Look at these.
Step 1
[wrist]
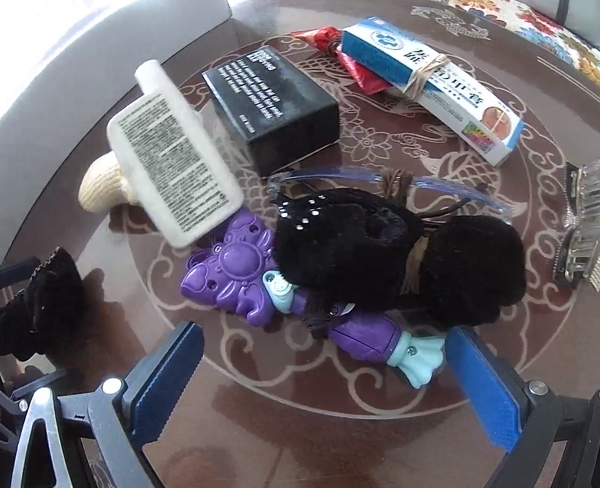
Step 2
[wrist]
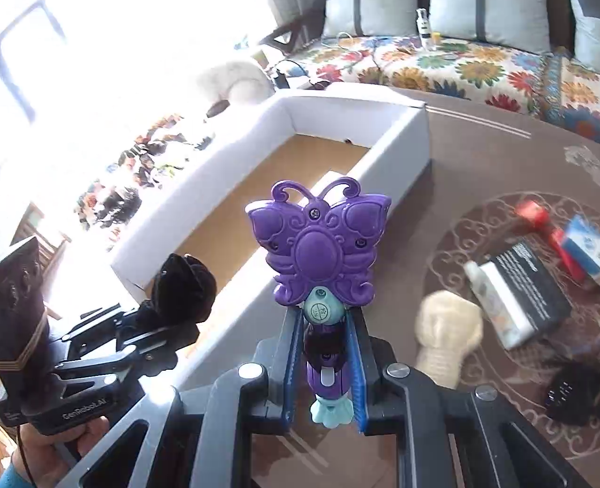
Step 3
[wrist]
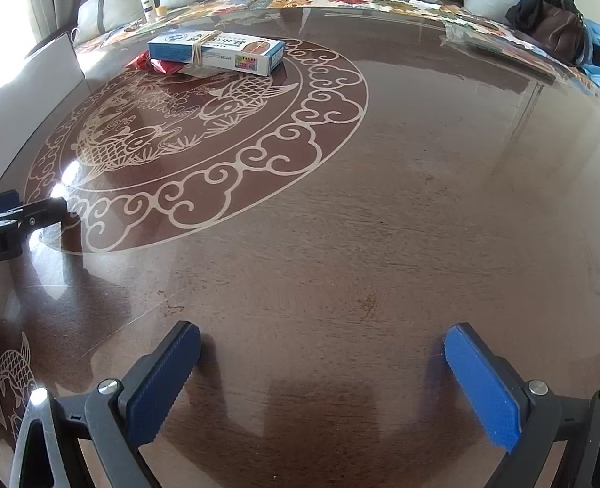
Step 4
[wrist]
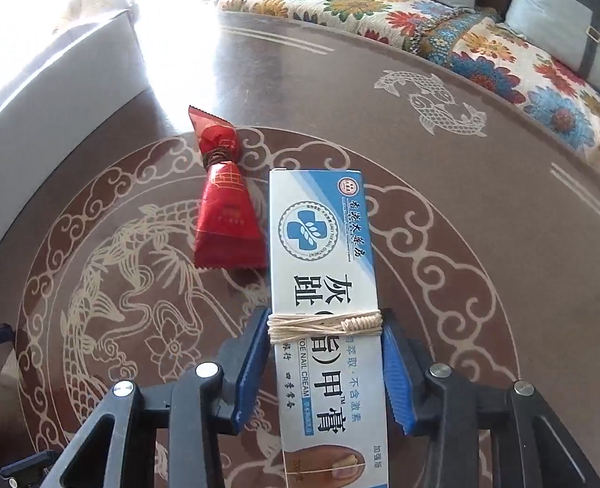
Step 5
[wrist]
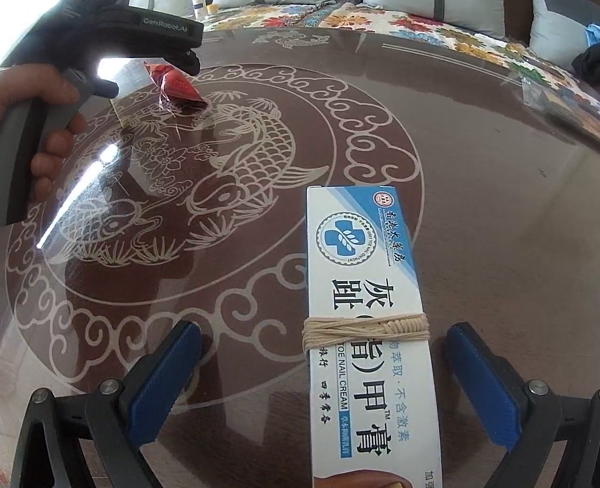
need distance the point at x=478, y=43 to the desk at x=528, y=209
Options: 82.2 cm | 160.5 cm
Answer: 82.2 cm
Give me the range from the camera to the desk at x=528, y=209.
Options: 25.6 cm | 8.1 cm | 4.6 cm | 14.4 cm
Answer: 14.4 cm
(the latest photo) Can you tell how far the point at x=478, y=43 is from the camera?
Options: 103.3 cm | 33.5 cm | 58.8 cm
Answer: 58.8 cm
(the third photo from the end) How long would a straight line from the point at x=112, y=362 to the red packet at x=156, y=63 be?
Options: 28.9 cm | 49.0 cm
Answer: 28.9 cm
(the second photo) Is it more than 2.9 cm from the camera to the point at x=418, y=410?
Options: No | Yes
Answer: Yes
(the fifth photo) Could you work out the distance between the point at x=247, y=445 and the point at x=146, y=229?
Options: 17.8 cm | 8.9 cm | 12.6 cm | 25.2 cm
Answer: 12.6 cm
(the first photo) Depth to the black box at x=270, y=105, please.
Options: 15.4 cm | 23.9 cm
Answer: 15.4 cm
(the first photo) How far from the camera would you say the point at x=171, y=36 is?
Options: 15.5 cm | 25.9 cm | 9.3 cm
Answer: 25.9 cm
